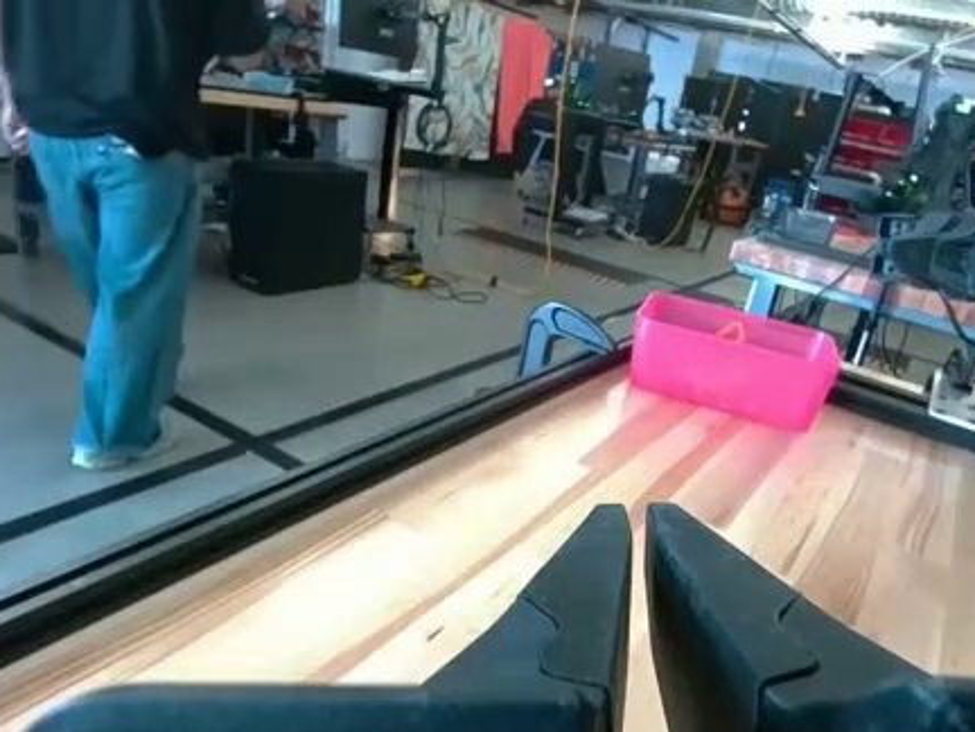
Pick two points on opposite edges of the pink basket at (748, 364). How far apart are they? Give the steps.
Physical span ≈ 17.6 cm
Opposite edges: (635, 337), (832, 387)
Span in pixels = √((832 - 635)² + (387 - 337)²) = 203 px
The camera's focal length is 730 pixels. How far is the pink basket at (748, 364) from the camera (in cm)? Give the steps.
Distance = focal length × physical span / span in pixels = 730 × 17.6 / 203 = 63.3 cm
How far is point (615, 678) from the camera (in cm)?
6.0
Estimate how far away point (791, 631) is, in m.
0.067
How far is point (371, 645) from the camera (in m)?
0.317
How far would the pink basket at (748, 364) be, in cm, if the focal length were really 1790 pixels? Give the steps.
Distance = focal length × physical span / span in pixels = 1790 × 17.6 / 203 = 155.2 cm
